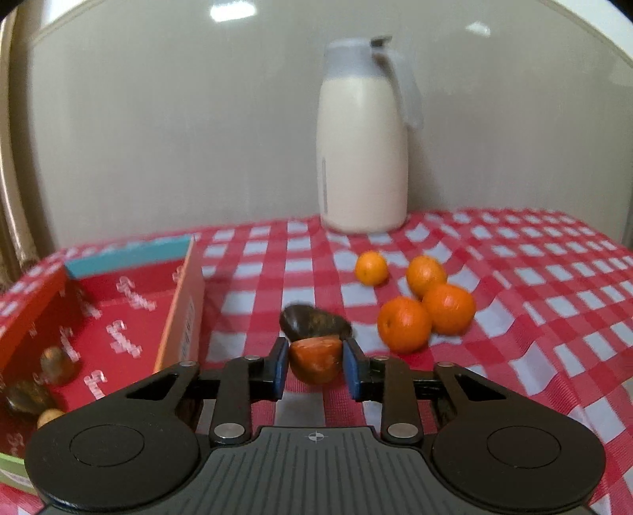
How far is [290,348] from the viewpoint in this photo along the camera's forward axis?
13.9cm

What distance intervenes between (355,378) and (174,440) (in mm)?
69

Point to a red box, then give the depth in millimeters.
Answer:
(179, 313), 179 millimeters

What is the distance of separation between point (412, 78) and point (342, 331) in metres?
0.288

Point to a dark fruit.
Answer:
(314,323)

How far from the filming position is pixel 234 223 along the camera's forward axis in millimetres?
513

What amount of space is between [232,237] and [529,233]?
1.519ft

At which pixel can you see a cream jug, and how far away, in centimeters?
[362, 159], 34.5 centimeters

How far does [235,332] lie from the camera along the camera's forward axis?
23.2 centimetres

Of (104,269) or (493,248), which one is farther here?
(493,248)

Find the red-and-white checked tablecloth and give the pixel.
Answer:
(534, 285)

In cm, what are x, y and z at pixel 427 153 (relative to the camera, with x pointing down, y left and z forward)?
(-21.4, -19.8, 47.1)

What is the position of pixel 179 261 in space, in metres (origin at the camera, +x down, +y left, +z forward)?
(-0.012, 0.137, 0.274)

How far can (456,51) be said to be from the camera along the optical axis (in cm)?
37.8

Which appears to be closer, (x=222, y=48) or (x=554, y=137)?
(x=222, y=48)

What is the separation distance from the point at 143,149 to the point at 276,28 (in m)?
0.314

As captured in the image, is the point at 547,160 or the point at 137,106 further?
the point at 547,160

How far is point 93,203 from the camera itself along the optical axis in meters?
0.468

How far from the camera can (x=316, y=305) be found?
0.261 metres

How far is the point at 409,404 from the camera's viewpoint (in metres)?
0.073

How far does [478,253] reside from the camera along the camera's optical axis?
0.328 meters
